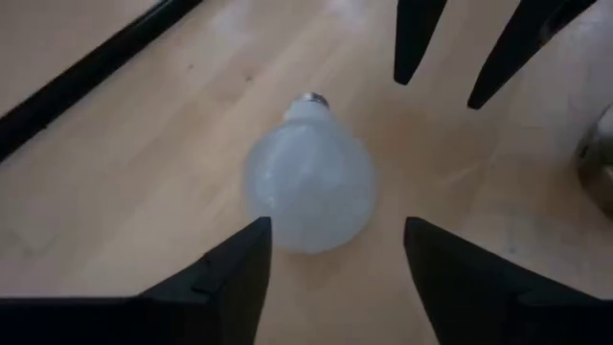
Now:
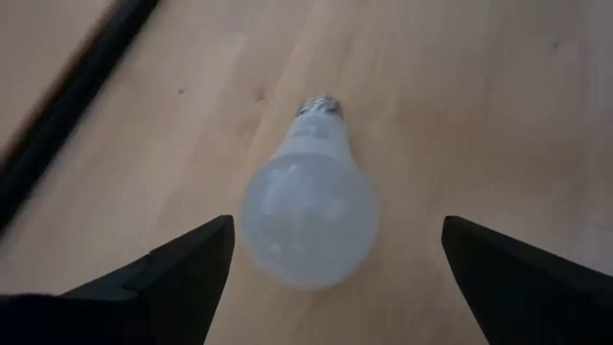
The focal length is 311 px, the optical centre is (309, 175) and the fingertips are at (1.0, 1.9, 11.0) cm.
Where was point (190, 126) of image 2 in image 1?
[186, 92]
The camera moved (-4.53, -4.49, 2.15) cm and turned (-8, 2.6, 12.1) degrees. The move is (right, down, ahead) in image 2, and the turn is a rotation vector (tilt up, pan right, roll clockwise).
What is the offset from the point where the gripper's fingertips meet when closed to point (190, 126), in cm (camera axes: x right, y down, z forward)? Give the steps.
In image 1: (186, 92)
Lens distortion: small
Corrected for the turn = (186, 92) rotated by (8, -2.6, -12.1) degrees = (143, 73)
Shift in y = 73 - 126 = -53 px
Pixels from centre = 73 - 175 = -102 px
Depth = (focal length * move down - pixels from centre * move ahead) / shift = (311 * (-4.49) - (-102) * 2.15) / (-53) = (-1396.39 - (-219.3)) / (-53) = -1177.09 / (-53) = 22.2 cm
Right of the camera = (x - centre x) * depth / focal length = (190 - 309) * 22.2 / 311 = -8.5 cm
Down from the camera = (y - centre y) * depth / focal length = (126 - 175) * 22.2 / 311 = -3.5 cm
Offset = (right, down, depth) - fingertips = (-8.5, -3.5, 22.2) - (1.0, 1.9, 11.0) = (-9.5, -5.4, 11.2) cm
Would the fingertips close on that exact spot? no
